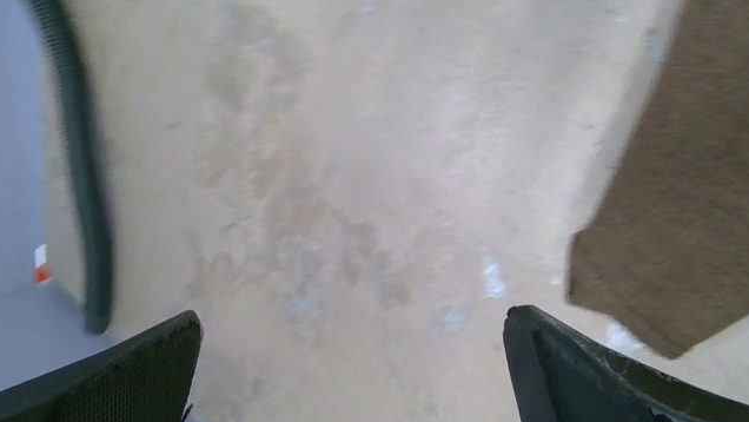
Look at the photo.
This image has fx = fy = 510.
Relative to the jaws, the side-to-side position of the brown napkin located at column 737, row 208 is 12.8 centimeters right.
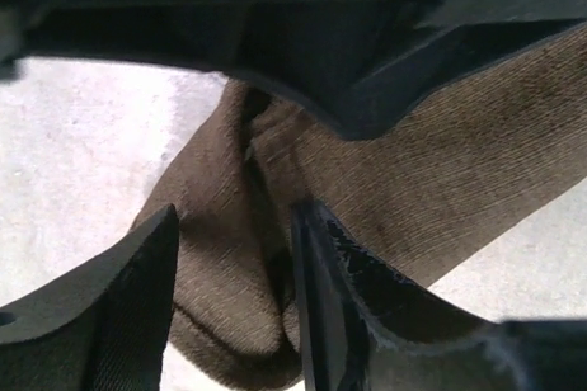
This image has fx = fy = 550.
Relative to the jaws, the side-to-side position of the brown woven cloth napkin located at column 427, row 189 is 4.9 centimeters right.
